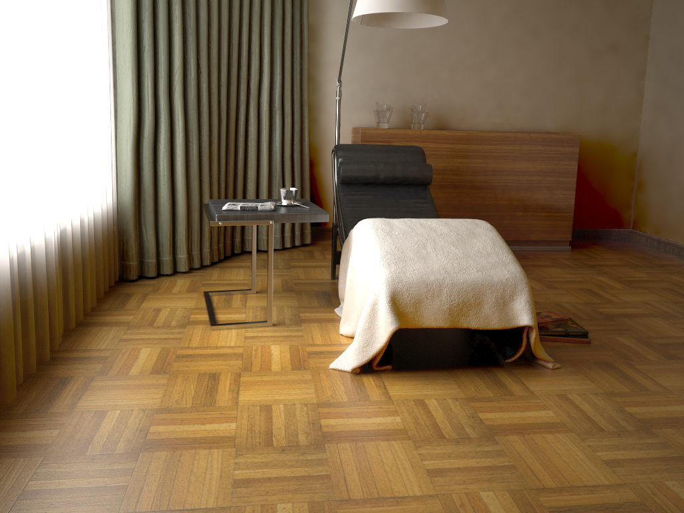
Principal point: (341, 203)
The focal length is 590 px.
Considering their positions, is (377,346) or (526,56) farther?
(526,56)

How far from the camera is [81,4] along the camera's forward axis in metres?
2.59

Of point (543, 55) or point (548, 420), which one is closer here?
point (548, 420)

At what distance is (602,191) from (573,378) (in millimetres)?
3152

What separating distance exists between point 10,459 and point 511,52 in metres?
4.29

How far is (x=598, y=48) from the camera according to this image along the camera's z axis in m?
4.81

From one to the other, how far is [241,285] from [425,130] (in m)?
1.79

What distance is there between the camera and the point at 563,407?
201 centimetres

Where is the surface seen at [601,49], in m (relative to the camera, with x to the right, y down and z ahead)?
(2.12, -1.26, 4.82)

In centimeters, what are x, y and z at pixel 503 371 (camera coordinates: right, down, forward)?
(63, 65, 229)

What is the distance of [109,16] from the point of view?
3.04 metres

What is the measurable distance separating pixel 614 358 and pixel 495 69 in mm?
2850

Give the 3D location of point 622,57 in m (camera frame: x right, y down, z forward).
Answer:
(2.30, -1.20, 4.85)

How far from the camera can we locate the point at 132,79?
10.4 ft

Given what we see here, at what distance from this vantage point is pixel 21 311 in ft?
6.58

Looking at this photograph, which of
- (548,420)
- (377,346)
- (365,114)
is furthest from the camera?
(365,114)

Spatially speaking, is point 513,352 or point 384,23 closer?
point 513,352

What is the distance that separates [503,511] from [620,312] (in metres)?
1.94

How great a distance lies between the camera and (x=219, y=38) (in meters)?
3.68

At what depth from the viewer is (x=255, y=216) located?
2.64 metres

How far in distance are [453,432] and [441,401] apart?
8.0 inches

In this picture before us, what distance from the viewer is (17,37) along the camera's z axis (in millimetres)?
1900

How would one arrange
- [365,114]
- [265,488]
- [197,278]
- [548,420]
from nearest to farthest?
[265,488] < [548,420] < [197,278] < [365,114]
